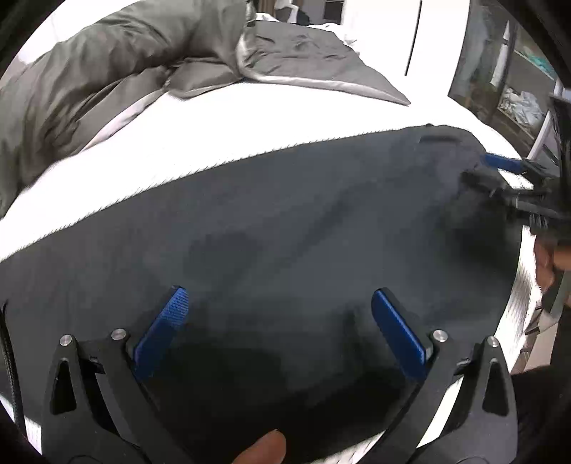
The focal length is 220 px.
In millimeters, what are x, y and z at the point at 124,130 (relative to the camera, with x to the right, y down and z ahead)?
(-360, -228, 373)

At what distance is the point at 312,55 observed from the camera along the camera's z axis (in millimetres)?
488

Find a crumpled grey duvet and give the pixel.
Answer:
[118,78]

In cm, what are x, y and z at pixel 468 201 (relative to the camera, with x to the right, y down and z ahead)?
(24.1, -3.6, 20.6)

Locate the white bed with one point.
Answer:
(221, 142)

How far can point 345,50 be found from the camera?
1.815 ft

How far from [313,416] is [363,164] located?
25.3cm

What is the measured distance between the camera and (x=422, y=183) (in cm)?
22.3

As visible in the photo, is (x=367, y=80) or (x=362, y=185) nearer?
(x=362, y=185)

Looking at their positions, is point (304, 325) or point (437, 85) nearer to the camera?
point (304, 325)

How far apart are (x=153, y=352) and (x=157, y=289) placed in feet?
0.316

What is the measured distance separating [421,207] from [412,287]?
3.81 inches

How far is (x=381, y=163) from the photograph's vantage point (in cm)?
24.4

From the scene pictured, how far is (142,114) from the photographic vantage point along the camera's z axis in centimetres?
40.7

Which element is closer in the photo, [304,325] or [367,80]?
[304,325]

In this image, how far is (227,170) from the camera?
238 mm

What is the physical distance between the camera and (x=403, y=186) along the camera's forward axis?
0.720 ft

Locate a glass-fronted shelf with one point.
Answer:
[514,89]

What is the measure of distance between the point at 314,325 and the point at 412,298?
81mm

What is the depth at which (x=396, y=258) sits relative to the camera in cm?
16.6
